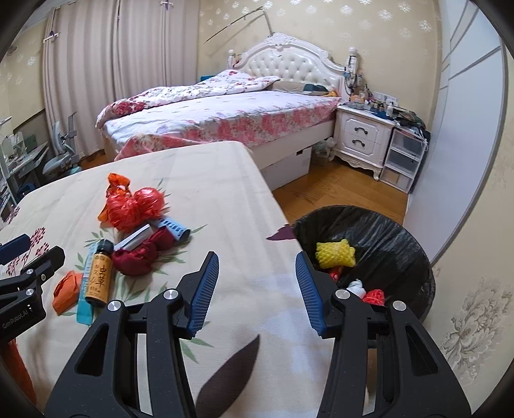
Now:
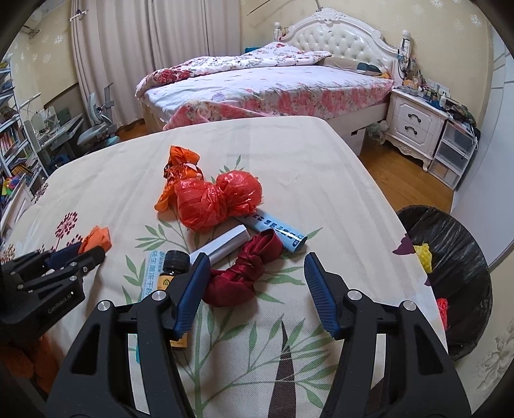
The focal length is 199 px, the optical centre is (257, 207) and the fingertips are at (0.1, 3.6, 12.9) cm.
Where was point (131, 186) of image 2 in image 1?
[84, 206]
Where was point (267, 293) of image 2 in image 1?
[159, 268]
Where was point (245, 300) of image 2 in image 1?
[143, 272]
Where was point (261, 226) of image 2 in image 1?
[161, 225]
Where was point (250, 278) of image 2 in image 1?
[146, 257]
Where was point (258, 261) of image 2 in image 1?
[153, 246]
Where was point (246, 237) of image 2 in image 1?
[150, 232]
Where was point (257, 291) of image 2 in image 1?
[153, 267]
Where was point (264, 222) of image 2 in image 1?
[164, 222]
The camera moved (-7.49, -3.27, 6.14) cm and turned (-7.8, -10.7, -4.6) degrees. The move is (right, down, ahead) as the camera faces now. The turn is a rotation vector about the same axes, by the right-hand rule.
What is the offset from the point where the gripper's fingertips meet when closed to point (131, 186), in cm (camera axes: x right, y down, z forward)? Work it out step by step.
Match in image 1: (84, 206)
Lens distortion: too large to triangulate
Depth by eye ~ 23.9 cm
Right of the camera ~ -17.8 cm
Down from the camera ~ -2.9 cm
Offset = (right, down, depth) - fingertips = (-17.8, -2.9, 23.9) - (0.1, 3.6, 12.9) = (-17.9, -6.5, 11.0) cm
Would closing now pinch that exact spot? no
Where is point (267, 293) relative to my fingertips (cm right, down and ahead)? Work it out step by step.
Match in image 1: (159, 268)
Lens distortion: too large to triangulate
Depth by eye ~ 13.5 cm
Right of the camera ~ 0.7 cm
Down from the camera ~ 6.2 cm
Offset = (right, down, depth) - fingertips = (0.7, 6.2, 13.5) - (0.1, 3.6, 12.9) = (0.6, 2.6, 0.6) cm
Would closing now pinch that exact spot? no
